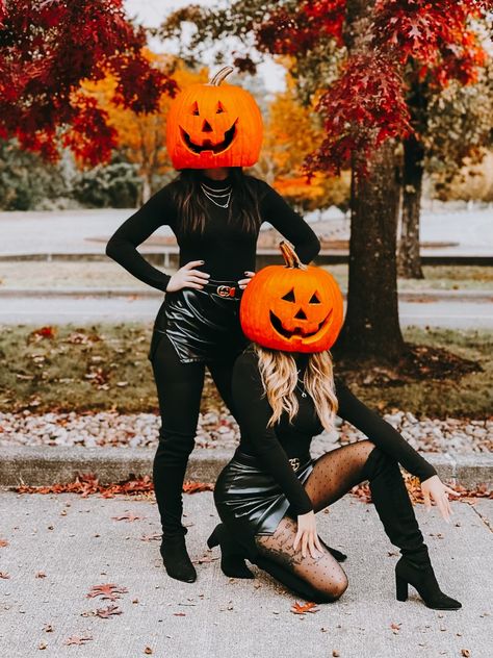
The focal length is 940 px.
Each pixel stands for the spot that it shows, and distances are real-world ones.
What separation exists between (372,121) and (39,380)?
4.00m

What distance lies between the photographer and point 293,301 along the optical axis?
3834 millimetres

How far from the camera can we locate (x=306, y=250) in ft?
13.9

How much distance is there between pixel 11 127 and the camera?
735 centimetres

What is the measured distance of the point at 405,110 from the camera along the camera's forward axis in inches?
225

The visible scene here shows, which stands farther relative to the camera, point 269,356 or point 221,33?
point 221,33

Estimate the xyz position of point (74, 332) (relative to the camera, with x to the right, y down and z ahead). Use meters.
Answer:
(-1.97, 0.04, 10.77)

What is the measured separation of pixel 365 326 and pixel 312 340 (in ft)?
14.6

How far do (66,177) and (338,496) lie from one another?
1124 inches

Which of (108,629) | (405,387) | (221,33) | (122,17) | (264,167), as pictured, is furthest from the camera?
(264,167)

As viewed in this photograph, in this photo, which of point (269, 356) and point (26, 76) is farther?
point (26, 76)

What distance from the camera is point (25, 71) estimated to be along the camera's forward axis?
21.1ft

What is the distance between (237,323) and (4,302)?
36.3 feet

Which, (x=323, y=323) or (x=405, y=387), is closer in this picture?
(x=323, y=323)

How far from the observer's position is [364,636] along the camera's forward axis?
137 inches

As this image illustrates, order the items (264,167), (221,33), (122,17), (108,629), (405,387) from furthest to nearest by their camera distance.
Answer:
1. (264,167)
2. (221,33)
3. (405,387)
4. (122,17)
5. (108,629)

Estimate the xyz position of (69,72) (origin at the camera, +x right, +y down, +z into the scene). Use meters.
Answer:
(-1.23, -1.78, 6.52)

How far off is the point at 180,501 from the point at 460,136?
13102 millimetres

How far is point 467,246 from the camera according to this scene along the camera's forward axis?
2769 cm

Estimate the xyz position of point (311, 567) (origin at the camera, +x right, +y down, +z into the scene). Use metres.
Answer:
(0.26, 0.94, 3.71)

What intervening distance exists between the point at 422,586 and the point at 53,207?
91.5ft

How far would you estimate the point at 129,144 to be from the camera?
26250 mm

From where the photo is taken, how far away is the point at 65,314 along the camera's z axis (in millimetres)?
12727
